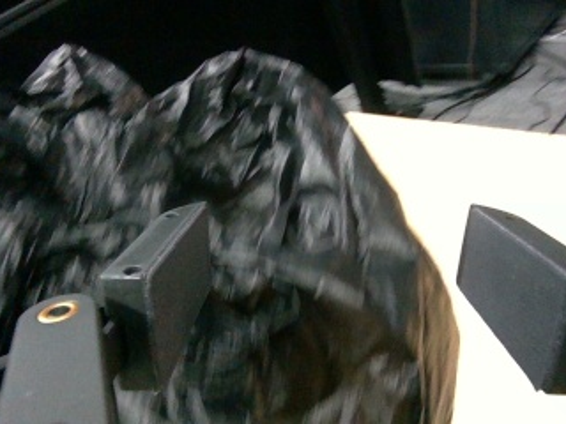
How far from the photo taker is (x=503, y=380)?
1.010ft

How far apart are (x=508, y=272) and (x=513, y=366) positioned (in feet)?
0.964

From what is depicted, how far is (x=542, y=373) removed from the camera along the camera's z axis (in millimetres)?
73

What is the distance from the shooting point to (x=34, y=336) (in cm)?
6.1

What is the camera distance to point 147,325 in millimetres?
72

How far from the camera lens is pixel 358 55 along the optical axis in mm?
1533

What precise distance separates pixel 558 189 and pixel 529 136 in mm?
104

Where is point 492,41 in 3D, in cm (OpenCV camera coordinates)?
(76.5, -62.3, 136.7)

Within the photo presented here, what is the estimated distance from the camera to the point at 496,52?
140.1 centimetres

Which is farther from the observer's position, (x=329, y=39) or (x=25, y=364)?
(x=329, y=39)

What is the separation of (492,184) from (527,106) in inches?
46.71

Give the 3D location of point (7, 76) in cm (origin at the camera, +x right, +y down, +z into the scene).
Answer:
(-67.0, -33.0, 95.2)

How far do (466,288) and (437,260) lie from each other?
0.336 metres

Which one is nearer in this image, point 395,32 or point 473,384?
point 473,384

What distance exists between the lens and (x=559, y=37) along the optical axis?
5.219 feet

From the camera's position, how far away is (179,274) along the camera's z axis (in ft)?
0.274

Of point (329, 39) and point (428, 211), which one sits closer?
point (428, 211)
